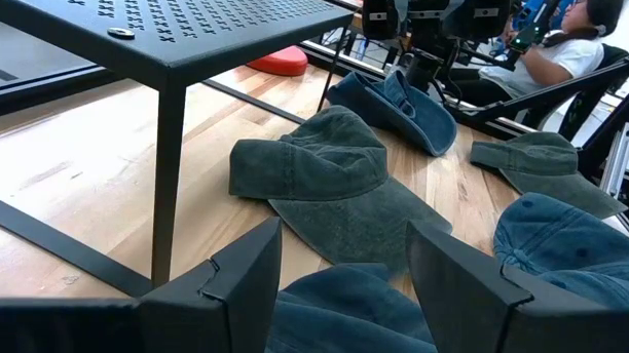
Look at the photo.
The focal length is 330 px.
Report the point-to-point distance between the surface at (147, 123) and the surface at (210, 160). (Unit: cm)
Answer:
around 8.6cm
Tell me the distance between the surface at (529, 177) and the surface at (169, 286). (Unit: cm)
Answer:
around 57.9cm
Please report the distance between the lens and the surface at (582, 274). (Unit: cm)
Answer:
around 26.9cm
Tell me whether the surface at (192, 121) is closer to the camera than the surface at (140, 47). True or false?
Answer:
false
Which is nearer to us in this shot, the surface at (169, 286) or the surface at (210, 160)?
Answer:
the surface at (169, 286)
